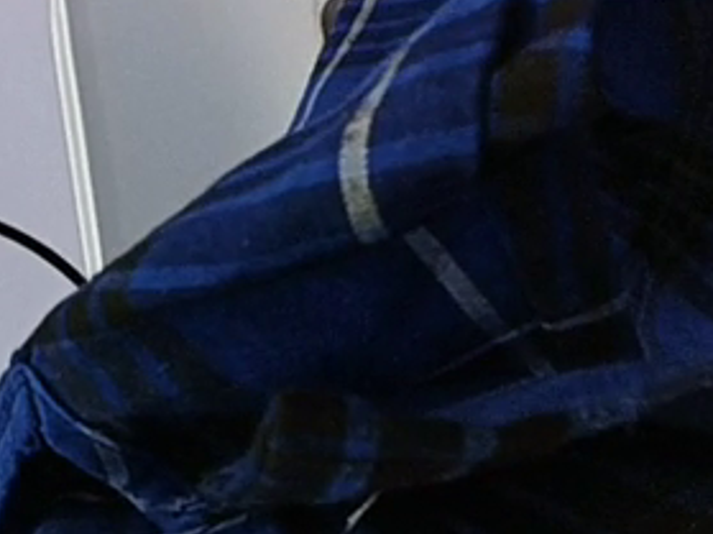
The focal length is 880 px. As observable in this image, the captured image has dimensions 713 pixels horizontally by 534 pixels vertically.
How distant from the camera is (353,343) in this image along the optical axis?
9.8 cm

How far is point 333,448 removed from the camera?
3.40 inches

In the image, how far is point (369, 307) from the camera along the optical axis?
9.7cm

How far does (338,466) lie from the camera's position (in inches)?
3.38

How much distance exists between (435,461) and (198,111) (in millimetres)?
416

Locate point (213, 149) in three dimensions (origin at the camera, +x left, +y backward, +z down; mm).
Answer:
(78, -480, -65)

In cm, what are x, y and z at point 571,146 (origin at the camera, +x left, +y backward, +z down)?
(-2.4, -9.5, -1.3)

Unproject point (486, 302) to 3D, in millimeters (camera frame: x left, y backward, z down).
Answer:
(-15, -99, 4)

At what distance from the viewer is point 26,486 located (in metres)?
0.124

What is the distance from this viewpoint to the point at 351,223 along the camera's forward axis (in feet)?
0.308

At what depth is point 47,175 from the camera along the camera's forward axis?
0.737 metres

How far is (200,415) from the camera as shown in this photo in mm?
100

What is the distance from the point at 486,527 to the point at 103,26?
42.0 centimetres

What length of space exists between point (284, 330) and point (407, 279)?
0.048ft

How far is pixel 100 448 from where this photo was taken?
0.346 feet
